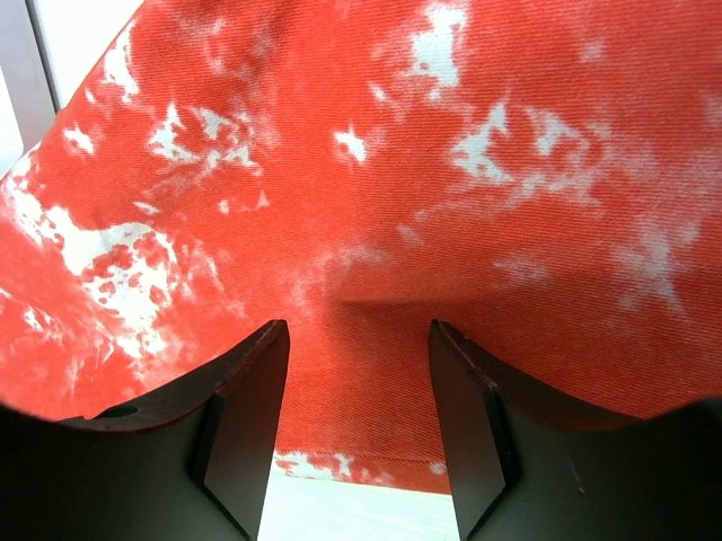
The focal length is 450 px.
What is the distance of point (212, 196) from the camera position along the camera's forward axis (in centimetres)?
17.9

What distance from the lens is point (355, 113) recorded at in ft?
0.454

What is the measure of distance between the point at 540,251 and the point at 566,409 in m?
0.062

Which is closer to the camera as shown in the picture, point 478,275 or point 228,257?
point 478,275

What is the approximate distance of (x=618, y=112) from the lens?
0.108m

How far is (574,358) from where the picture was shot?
0.417 ft

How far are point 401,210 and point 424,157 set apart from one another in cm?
1.9

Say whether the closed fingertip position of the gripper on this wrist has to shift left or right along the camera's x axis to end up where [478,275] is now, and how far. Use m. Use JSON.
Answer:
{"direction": "right", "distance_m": 0.037}

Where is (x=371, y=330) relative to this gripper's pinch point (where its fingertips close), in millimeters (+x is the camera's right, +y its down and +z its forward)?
(5, 1, 9)

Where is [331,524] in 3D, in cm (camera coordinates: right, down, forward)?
(-1.1, 11.2, 19.4)

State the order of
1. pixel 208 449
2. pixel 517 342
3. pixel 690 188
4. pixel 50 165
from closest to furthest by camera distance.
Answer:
1. pixel 208 449
2. pixel 690 188
3. pixel 517 342
4. pixel 50 165

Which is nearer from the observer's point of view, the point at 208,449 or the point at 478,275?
the point at 208,449

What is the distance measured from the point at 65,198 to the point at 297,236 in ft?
0.358

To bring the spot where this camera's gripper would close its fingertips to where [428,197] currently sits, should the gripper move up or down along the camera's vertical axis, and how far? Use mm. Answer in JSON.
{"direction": "up", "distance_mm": 43}

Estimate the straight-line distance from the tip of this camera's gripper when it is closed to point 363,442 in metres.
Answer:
0.048

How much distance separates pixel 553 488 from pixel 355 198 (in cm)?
10.9

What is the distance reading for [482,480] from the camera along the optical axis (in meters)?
0.085

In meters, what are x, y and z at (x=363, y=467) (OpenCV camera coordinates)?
(0.003, 0.076, 0.170)

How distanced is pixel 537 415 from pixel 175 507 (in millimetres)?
56

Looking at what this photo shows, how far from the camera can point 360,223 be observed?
0.496 ft

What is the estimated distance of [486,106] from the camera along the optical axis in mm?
120

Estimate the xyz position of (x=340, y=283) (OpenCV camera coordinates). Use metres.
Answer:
(-0.006, 0.005, 0.161)

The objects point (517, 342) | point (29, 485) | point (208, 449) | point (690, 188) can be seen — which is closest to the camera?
point (29, 485)

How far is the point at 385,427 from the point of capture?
16.1 centimetres

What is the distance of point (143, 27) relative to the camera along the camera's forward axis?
14.5cm

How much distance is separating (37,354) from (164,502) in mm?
287

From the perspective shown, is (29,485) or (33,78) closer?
(29,485)
